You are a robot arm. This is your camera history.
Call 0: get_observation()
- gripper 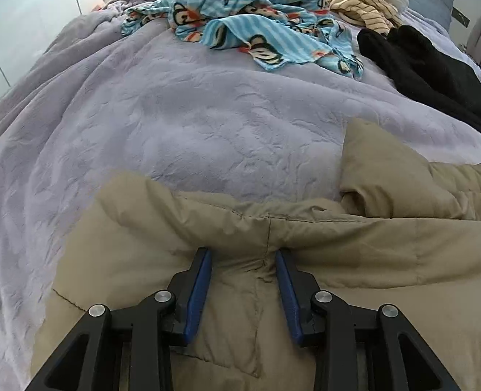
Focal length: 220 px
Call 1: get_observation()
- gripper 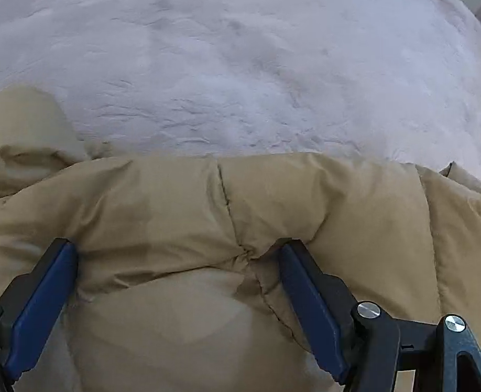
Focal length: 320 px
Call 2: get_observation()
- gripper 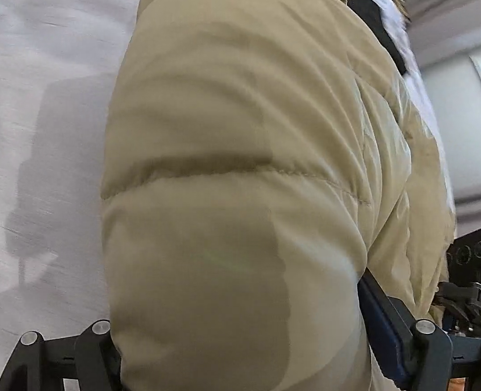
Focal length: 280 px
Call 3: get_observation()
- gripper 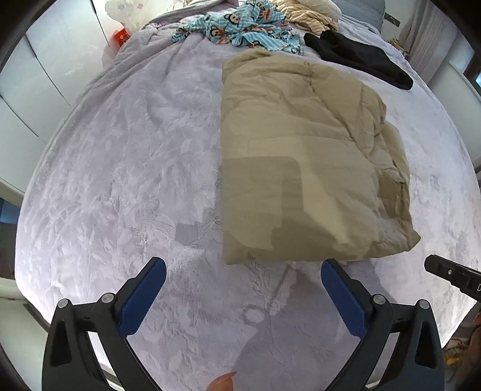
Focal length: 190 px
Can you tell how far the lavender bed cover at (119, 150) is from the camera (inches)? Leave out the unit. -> 12.3
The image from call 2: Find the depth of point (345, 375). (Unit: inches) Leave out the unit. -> 2.8
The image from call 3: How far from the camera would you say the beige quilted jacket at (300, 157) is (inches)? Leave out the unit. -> 7.4
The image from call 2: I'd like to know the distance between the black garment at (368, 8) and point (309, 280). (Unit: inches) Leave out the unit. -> 31.3
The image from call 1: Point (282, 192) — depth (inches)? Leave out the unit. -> 4.3
